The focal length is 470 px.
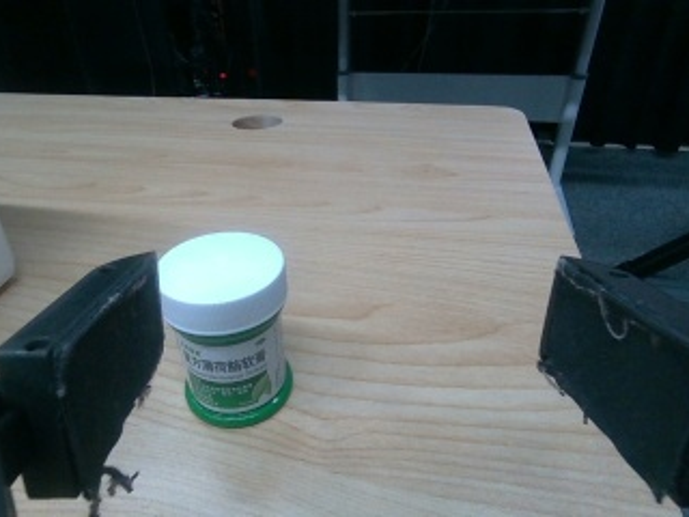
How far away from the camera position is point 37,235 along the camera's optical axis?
0.266 metres

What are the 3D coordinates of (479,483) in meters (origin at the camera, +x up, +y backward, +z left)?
(-0.067, -0.143, -0.040)

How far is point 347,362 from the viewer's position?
0.602ft

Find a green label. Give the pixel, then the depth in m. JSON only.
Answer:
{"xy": [231, 393], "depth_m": 0.150}

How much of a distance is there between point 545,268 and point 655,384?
0.179 meters

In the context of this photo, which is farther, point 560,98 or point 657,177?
point 657,177

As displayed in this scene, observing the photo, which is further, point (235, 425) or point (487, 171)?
point (487, 171)

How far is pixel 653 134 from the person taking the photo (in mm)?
2186

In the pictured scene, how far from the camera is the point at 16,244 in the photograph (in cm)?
25.8

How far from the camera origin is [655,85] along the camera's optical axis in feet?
6.819

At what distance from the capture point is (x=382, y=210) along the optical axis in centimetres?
29.6

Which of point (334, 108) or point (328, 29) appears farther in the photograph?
point (328, 29)

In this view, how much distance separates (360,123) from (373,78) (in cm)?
125.7

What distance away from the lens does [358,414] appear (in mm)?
163

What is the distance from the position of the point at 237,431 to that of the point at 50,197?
25.4 centimetres

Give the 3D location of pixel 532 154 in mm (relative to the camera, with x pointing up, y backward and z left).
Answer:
(81, -377, -145)

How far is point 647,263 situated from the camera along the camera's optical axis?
4.420 ft

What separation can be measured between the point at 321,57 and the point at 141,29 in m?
0.744
